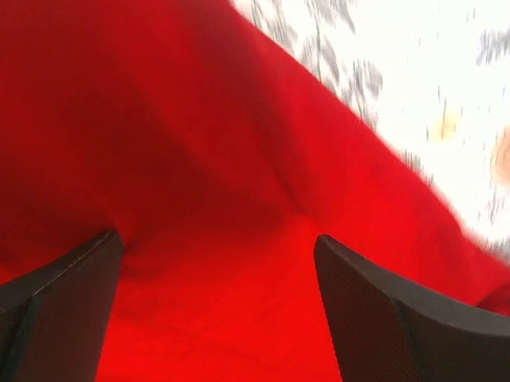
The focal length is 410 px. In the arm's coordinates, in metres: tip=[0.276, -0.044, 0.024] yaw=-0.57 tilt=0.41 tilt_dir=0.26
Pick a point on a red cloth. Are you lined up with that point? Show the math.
Red cloth: at (83, 90)
Spot straight below the gripper: (208, 229)
Error right in the picture ≈ -0.036 m
Error up in the picture ≈ 0.058 m
Picture right, in the arm's axes = (cos(yaw), sin(yaw)) = (cos(-0.57), sin(-0.57)) = (0.842, -0.540)
Picture up, in the arm's axes = (-sin(yaw), cos(yaw)) = (0.540, 0.842)
Move = error right × picture right + error up × picture up = -0.036 × (0.842, -0.540) + 0.058 × (0.540, 0.842) = (0.001, 0.068) m
New position = tip + move = (0.276, -0.044) + (0.001, 0.068) = (0.277, 0.024) m
Distance to move = √(0.001² + 0.068²) = 0.068 m
Lined up (within 0.02 m)? 0.068 ≥ 0.02, so no
